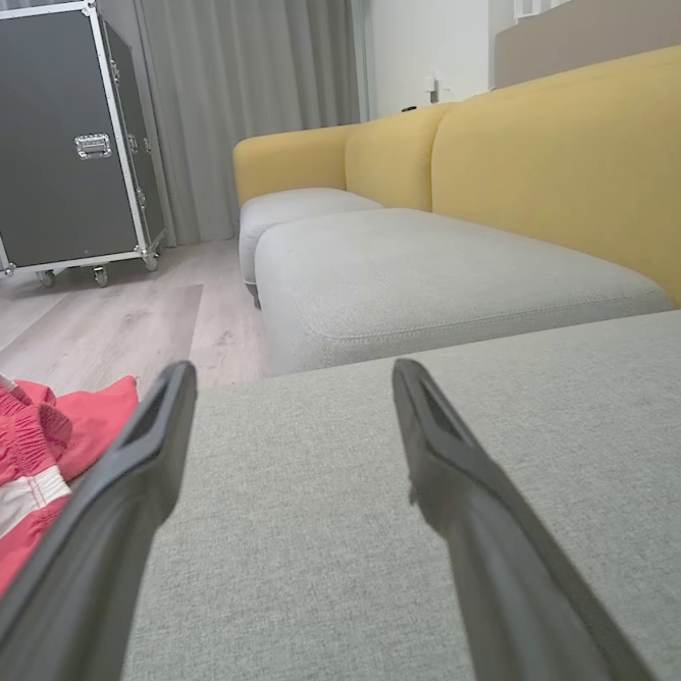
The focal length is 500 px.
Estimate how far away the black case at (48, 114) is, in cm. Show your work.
True size ≈ 118.3 cm
Opposite edges: (25, 8), (82, 266)
Size in the image = √((82 - 25)² + (266 - 8)²) = 264 px
Distance from the camera = focal length × true size / size in the image = 500 × 118.3 / 264 = 224.1 cm
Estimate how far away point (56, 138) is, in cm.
236.7
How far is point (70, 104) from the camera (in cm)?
232.8
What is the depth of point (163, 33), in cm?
325.2
